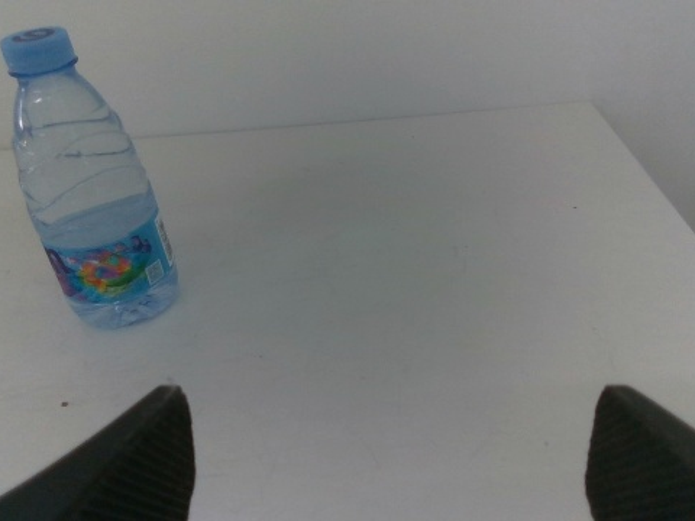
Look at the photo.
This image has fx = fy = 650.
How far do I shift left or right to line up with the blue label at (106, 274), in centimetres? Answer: For the blue label at (106, 274): 14.2 centimetres to the left.
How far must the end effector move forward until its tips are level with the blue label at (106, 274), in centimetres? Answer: I'd say 23.1 centimetres.
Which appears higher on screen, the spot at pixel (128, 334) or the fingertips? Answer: The spot at pixel (128, 334) is higher in the photo.
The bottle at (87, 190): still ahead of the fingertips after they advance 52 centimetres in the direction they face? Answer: No
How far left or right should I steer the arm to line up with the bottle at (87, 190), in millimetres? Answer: Roughly 144 millimetres to the left for the bottle at (87, 190).
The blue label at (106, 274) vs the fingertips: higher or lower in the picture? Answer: In the picture, the blue label at (106, 274) appears higher than the fingertips.
